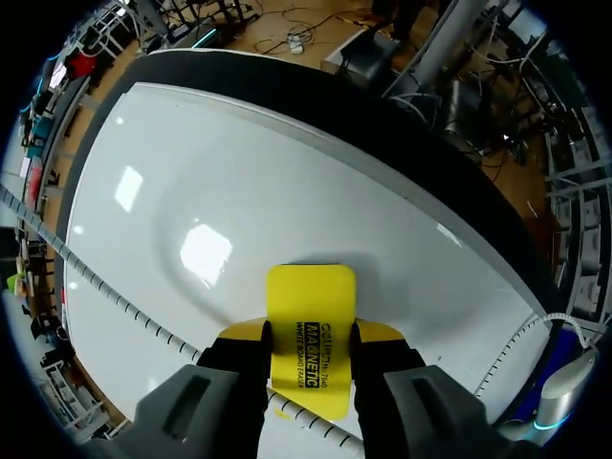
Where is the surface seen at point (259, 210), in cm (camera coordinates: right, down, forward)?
(-3.6, -1.6, 13.8)

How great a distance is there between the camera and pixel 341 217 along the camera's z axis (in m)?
0.137

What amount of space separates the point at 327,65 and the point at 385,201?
84.7cm

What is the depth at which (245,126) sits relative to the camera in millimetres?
140

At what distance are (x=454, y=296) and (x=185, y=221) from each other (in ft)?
0.760

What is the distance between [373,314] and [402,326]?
1.12 inches

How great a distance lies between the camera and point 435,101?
642mm

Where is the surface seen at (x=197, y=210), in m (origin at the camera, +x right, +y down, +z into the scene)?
(-0.088, -0.018, 0.139)

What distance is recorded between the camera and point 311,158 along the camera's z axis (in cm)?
13.9

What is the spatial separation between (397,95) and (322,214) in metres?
0.763

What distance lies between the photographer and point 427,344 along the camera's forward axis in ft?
0.434

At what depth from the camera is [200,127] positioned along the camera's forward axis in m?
0.141

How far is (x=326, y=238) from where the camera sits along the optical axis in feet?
0.449

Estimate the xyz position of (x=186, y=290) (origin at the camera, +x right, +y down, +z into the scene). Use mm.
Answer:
(-100, 45, 137)

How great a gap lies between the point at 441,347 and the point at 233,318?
0.180 metres

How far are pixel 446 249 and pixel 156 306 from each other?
10.08 inches

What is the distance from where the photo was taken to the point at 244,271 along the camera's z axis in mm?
137

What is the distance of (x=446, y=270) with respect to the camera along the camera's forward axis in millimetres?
134
